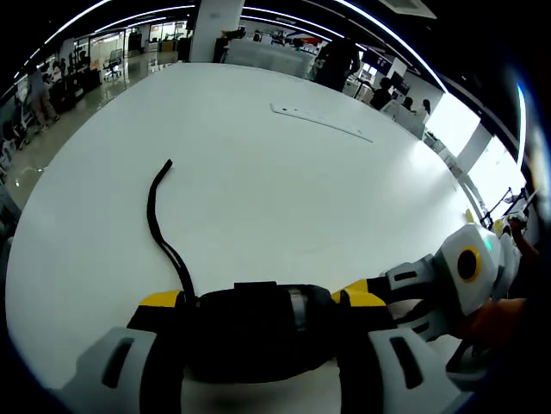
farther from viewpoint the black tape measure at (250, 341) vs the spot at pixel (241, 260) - the spot at pixel (241, 260)
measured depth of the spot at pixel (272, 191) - 21.4 cm
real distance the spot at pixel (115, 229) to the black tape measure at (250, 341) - 16.8 cm
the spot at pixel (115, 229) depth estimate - 13.2 cm
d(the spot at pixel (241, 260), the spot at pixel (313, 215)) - 10.1 cm
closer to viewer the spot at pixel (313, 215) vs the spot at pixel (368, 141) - the spot at pixel (313, 215)
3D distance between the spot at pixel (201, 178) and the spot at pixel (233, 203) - 5.1 cm
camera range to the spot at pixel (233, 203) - 18.8 cm
